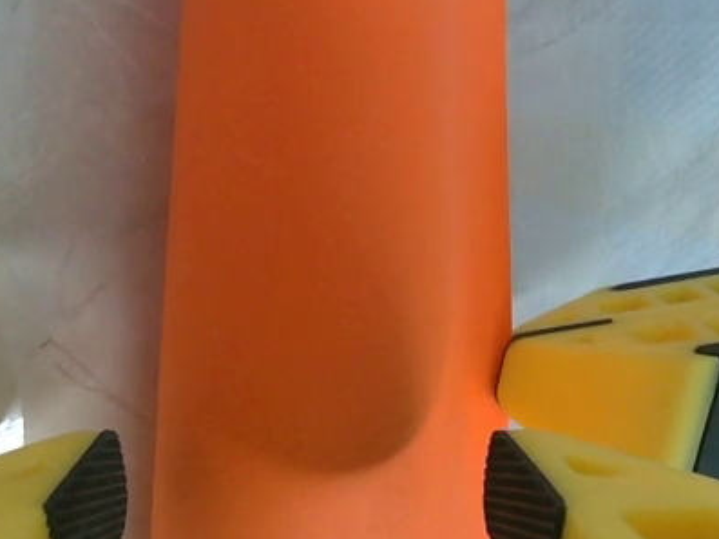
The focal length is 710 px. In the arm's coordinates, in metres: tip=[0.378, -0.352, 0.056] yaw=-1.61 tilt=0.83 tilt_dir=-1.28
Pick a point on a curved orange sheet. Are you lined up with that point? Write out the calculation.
Curved orange sheet: at (337, 317)
Where the gripper would land, going straight down: (301, 465)
Offset right in the image ≈ 0.006 m
Offset up in the image ≈ 0.019 m
Image right, in the arm's axes = (cos(yaw), sin(yaw)) = (cos(-1.61), sin(-1.61)) = (-0.039, -0.999)
Image up, in the arm's axes = (-sin(yaw), cos(yaw)) = (0.999, -0.039)
Move = offset right * image right + offset up * image up = 0.006 * (-0.039, -0.999) + 0.019 * (0.999, -0.039) = (0.019, -0.007) m
New position = tip + move = (0.378, -0.352) + (0.019, -0.007) = (0.397, -0.359) m
Length of the move = sqrt(0.019^2 + (-0.007)^2) = 0.02025 m
Lined up (within 0.02 m)? 0.02025 >= 0.02, so no
